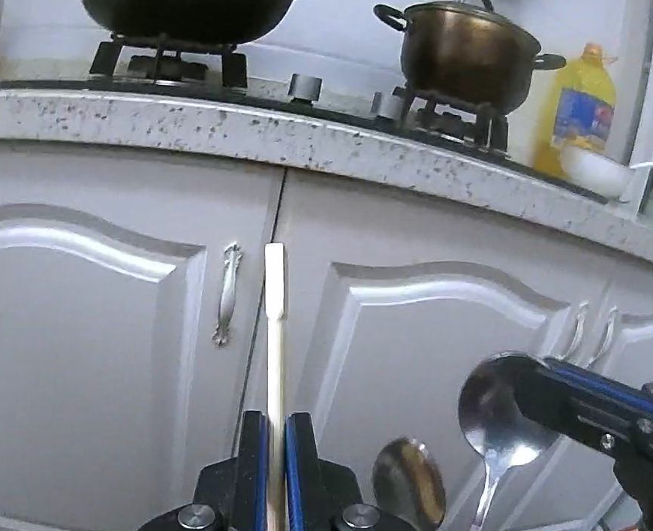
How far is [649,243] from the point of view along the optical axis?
19.72 inches

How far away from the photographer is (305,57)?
898 millimetres

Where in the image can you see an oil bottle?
(583, 105)

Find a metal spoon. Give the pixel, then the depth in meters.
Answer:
(497, 420), 0.149 meters

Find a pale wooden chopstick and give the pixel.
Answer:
(275,345)

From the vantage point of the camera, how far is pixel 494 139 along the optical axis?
0.766 meters

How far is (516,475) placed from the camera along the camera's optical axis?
67.3 cm

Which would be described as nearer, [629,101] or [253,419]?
[253,419]

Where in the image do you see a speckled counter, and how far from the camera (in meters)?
(204, 120), 0.356 meters

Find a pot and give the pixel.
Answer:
(467,45)

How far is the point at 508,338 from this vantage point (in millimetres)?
538

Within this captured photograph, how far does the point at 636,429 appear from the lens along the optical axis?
0.111m

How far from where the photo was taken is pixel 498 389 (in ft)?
0.495

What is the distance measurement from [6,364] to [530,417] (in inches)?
20.30

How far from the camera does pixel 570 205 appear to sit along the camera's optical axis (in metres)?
0.454

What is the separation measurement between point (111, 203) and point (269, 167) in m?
0.147

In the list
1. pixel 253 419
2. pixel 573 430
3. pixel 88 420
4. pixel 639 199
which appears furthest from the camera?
pixel 639 199

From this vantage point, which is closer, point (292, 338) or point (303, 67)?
point (292, 338)

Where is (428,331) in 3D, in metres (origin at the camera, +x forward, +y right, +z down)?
(0.509, 0.115, 0.072)

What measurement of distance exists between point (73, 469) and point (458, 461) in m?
0.542

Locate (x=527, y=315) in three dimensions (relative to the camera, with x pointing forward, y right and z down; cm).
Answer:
(53.2, 24.9, 5.5)

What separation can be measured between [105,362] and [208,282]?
0.149m
